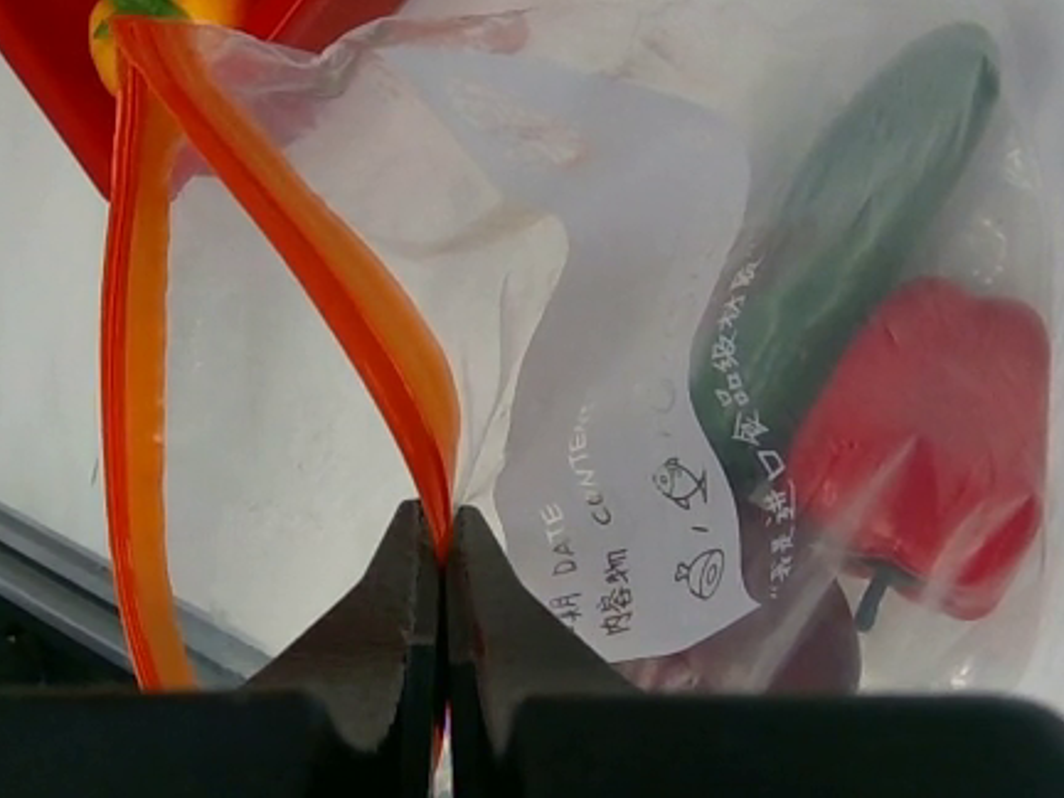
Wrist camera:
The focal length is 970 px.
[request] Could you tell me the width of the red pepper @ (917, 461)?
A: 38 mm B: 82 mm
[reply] B: 82 mm
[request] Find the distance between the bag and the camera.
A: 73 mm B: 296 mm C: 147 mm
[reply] B: 296 mm
